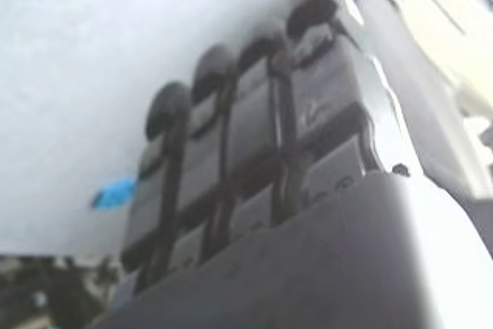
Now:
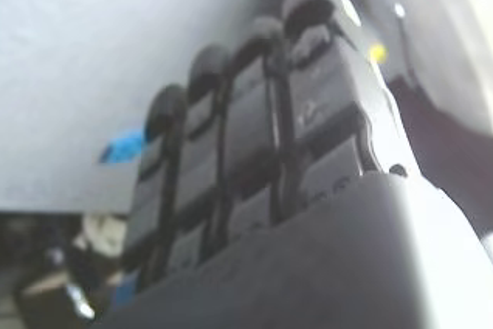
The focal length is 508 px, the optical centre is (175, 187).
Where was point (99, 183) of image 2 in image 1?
[90, 227]
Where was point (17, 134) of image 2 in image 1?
[13, 181]
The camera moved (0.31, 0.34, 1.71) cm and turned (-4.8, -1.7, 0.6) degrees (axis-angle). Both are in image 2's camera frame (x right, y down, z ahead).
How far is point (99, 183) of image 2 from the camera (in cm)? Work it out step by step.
Same point in image 1: (90, 227)
Lens distortion: small
Without the rotation = (90, 227) rotated by (4.8, 1.7, -0.6) degrees = (106, 185)
Parallax in x = 106 - 99 = 7 px, too small to triangulate
Estimated depth: about 56.8 cm
